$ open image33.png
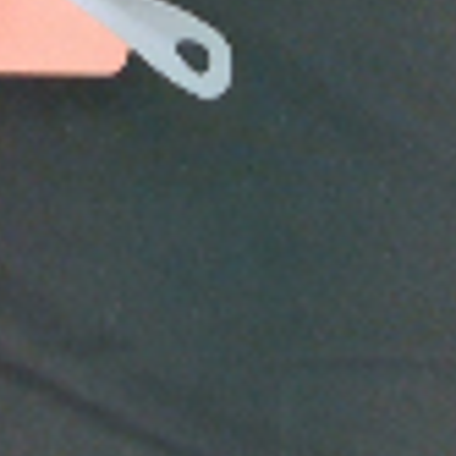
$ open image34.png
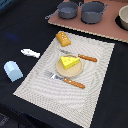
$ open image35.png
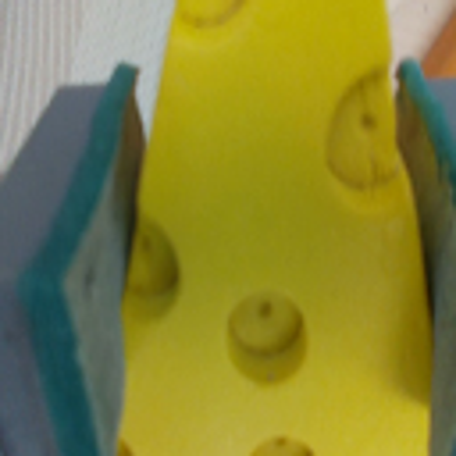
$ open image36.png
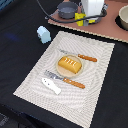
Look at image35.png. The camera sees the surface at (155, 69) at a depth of 21.9 centimetres.
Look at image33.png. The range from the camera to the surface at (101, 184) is 33.2 centimetres.
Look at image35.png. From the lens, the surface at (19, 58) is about 21.6 centimetres away.
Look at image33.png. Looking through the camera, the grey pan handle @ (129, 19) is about 22.8 centimetres away.
